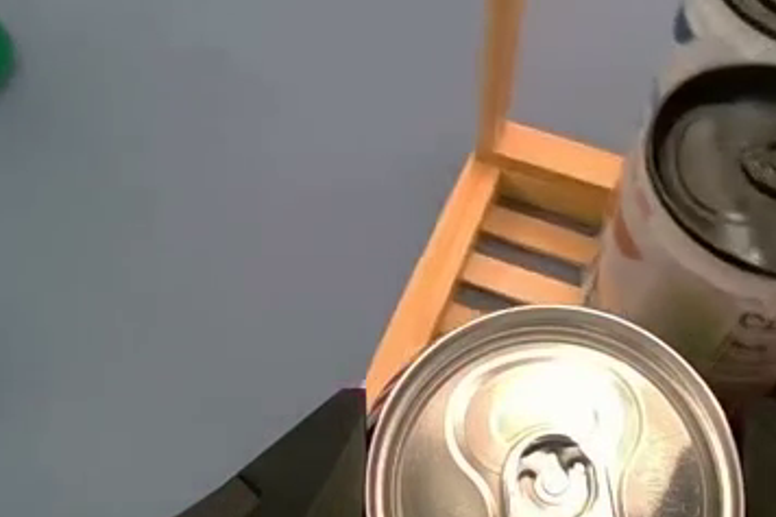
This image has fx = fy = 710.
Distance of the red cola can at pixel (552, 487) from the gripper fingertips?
1.4cm
